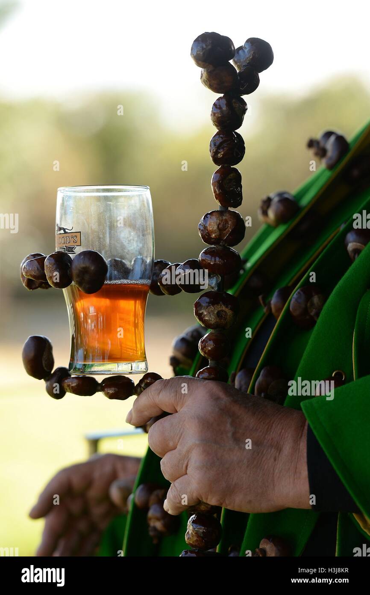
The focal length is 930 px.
Estimate the camera's range to the pint glass near <124, 278>. (in millimetres)
Answer: 617
Less than 1000 mm between the lens and point <143, 392>? Reply YES or NO.
Answer: YES
farther from camera: point <247, 382> or point <101, 205>?
Answer: point <247, 382>
Measure how far the pint glass near <124, 278> and the horse chestnut near <222, 228> are from each other. (in millimetres)
Answer: 73
